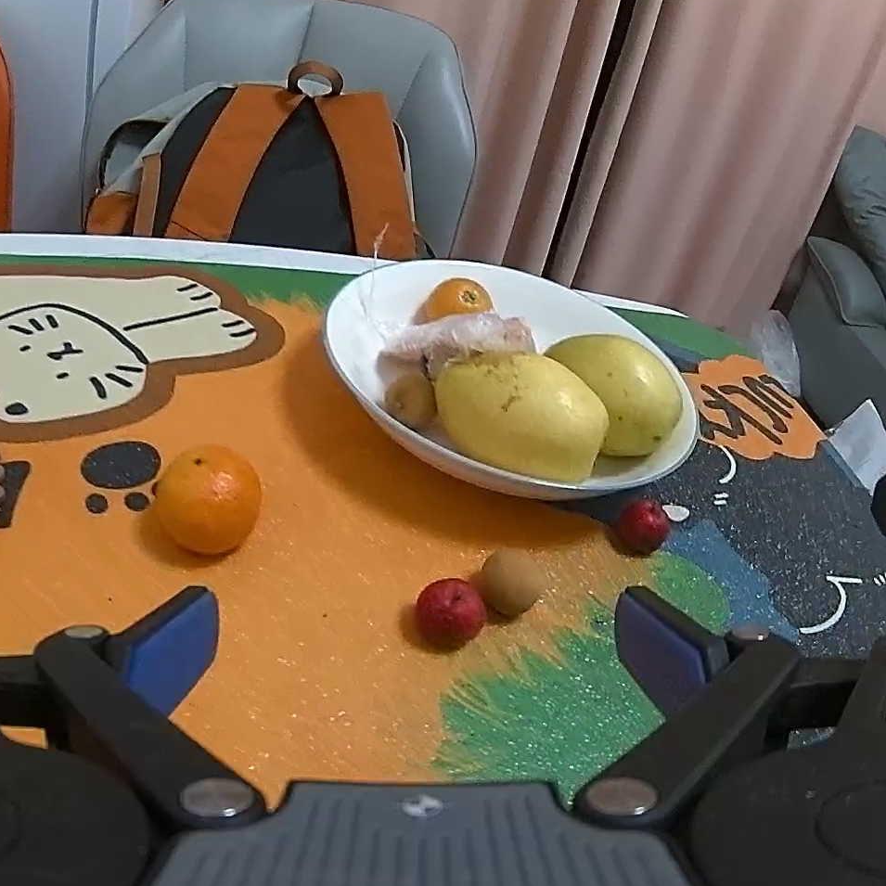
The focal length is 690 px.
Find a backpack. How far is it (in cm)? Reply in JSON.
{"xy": [285, 166], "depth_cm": 67.7}
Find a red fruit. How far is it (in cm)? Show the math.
Position in the image: (450, 609)
Endpoints: (423, 638), (473, 588)
Size in the image = √((473 - 423)² + (638 - 588)²) = 71 px
Actual size ≈ 2.7 cm
Distance = focal length · actual size / size in the image = 690 · 2.7 / 71 = 26.2 cm
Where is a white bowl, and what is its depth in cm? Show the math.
Position in the image: (378, 304)
Endpoints: (324, 322), (695, 441)
Size in the image = √((695 - 324)² + (441 - 322)²) = 390 px
Actual size ≈ 19.9 cm
Distance = focal length · actual size / size in the image = 690 · 19.9 / 390 = 35.2 cm
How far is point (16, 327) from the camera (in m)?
0.351
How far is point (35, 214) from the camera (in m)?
0.932
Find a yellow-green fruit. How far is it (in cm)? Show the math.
Position in the image: (517, 413)
Endpoints: (435, 388), (605, 434)
Size in the image = √((605 - 435)² + (434 - 388)²) = 176 px
Actual size ≈ 7.9 cm
Distance = focal length · actual size / size in the image = 690 · 7.9 / 176 = 31.0 cm
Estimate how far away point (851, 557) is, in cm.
34.9
